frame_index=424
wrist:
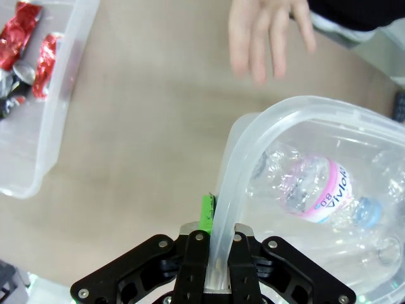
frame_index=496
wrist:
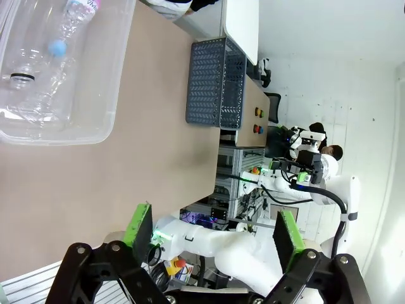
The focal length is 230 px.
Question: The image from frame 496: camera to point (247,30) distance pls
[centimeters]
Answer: 136.6 cm

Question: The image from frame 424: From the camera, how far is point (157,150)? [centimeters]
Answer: 34.2 cm

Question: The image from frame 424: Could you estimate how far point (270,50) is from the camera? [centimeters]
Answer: 32.3 cm

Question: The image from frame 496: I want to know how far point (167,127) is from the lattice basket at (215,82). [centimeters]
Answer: 20.2 cm

